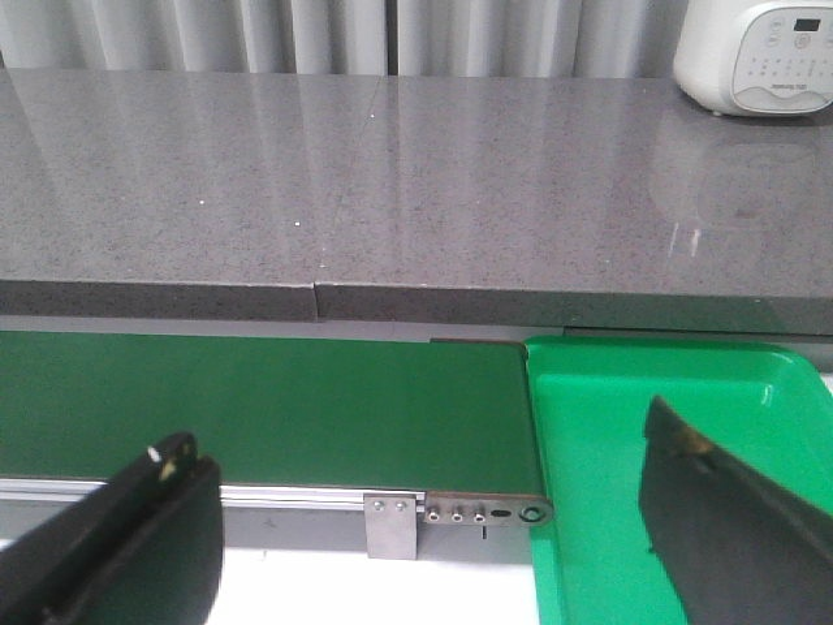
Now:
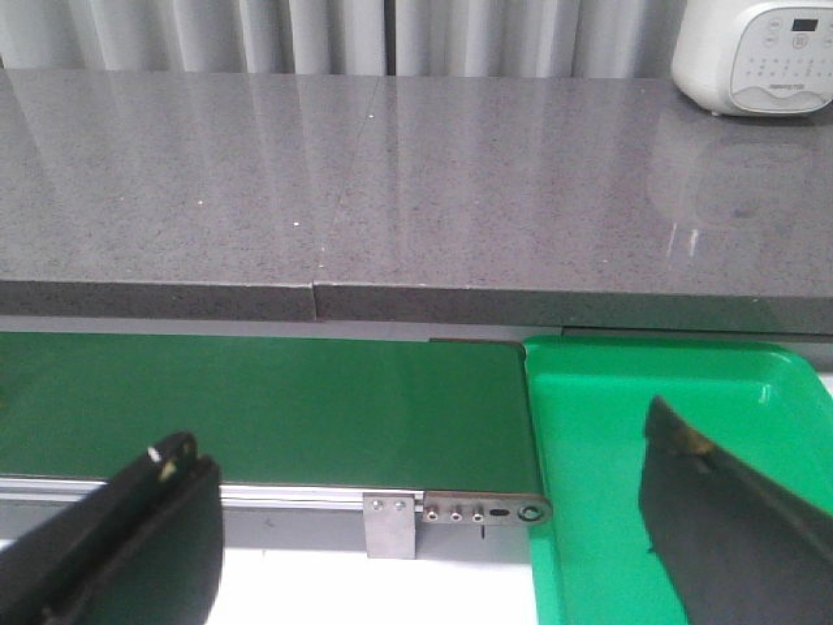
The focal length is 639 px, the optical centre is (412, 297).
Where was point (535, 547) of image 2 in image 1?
[537, 548]
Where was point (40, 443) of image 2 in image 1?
[41, 443]
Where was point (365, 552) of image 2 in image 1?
[365, 553]
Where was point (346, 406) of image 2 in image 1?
[347, 407]
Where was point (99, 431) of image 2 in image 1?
[100, 431]
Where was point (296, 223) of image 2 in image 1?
[297, 223]
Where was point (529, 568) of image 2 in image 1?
[530, 569]
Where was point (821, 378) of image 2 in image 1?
[824, 378]
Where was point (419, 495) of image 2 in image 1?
[421, 496]
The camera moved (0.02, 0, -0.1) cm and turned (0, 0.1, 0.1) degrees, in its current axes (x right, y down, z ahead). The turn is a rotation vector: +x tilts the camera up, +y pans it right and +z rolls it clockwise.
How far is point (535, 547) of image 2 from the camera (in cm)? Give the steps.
Same point in image 1: (537, 548)
Lens distortion: small
Corrected for the turn = (537, 548) rotated by (0, -0.1, -0.1) degrees = (536, 548)
Parallax in x = 536 - 535 = 1 px, too small to triangulate
Depth by eye ≈ 42.2 cm
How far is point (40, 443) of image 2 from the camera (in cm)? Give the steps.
Same point in image 1: (41, 443)
Lens distortion: small
Corrected for the turn = (41, 443) rotated by (0, -0.1, -0.1) degrees = (40, 444)
Parallax in y = 444 - 443 = 1 px, too small to triangulate
Depth by eye ≈ 44.1 cm
